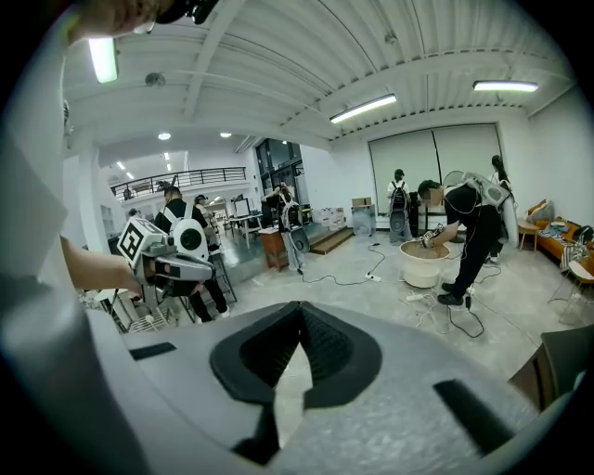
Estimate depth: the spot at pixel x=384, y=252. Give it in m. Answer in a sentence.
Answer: The z-distance from the camera to the spot at pixel x=384, y=252 is 2.50 m.
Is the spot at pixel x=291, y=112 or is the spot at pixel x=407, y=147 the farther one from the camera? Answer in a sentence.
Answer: Depth comparison of the spot at pixel x=291, y=112 and the spot at pixel x=407, y=147: the farther is the spot at pixel x=407, y=147.
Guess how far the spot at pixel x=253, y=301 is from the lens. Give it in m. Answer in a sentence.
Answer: Seen from the camera, the spot at pixel x=253, y=301 lies at a depth of 1.81 m.
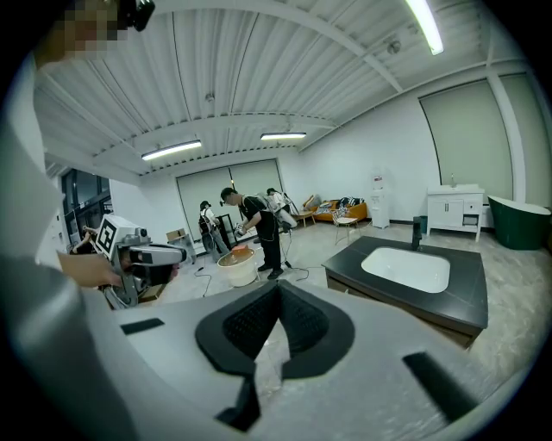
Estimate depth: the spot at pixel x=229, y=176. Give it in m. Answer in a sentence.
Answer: The z-distance from the camera to the spot at pixel x=229, y=176 is 4.29 m.
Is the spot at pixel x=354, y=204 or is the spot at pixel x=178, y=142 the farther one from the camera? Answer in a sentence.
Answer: Depth comparison of the spot at pixel x=354, y=204 and the spot at pixel x=178, y=142: the farther is the spot at pixel x=354, y=204.
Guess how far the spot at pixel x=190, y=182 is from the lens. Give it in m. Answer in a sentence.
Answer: Seen from the camera, the spot at pixel x=190, y=182 lies at a depth of 3.81 m.
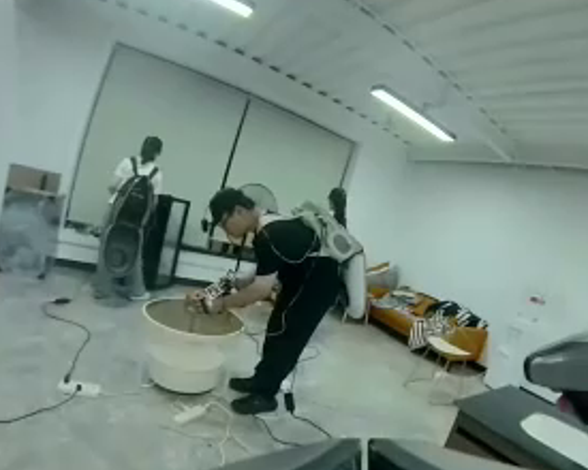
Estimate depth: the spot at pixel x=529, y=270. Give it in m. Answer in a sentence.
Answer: The z-distance from the camera to the spot at pixel x=529, y=270 is 3.16 m.
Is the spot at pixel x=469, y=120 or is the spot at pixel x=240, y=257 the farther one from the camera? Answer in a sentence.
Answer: Depth comparison of the spot at pixel x=469, y=120 and the spot at pixel x=240, y=257: the farther is the spot at pixel x=240, y=257.
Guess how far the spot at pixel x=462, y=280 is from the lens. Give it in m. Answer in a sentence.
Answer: Seen from the camera, the spot at pixel x=462, y=280 lies at a depth of 3.94 m.
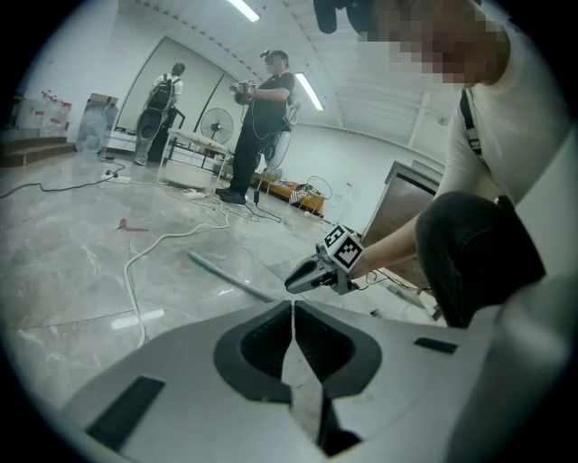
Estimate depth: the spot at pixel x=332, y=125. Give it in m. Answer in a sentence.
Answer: The z-distance from the camera to the spot at pixel x=332, y=125 is 3.51 m.
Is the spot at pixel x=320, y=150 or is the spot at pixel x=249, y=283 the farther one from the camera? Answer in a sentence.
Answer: Depth comparison of the spot at pixel x=320, y=150 and the spot at pixel x=249, y=283: the farther is the spot at pixel x=320, y=150.
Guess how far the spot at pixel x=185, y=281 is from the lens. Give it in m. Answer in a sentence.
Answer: Seen from the camera, the spot at pixel x=185, y=281 lies at a depth of 0.28 m.
